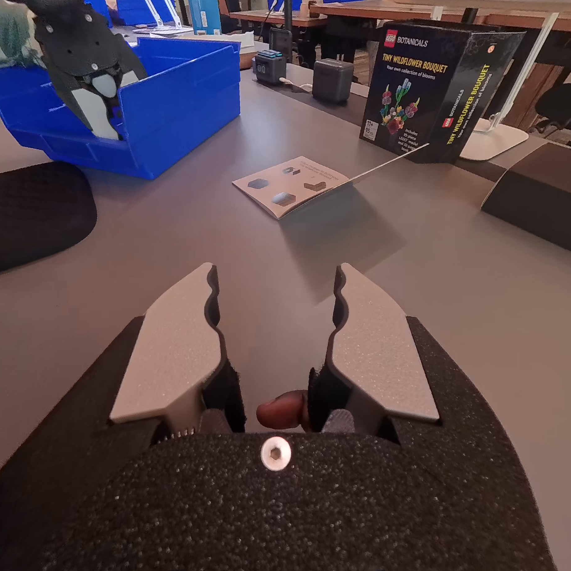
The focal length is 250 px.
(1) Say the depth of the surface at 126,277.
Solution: 0.224 m
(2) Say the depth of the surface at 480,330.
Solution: 0.193 m
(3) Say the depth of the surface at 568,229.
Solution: 0.236 m
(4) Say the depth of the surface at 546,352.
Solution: 0.182 m
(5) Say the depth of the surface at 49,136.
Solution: 0.302 m
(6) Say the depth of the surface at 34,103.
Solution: 0.333 m
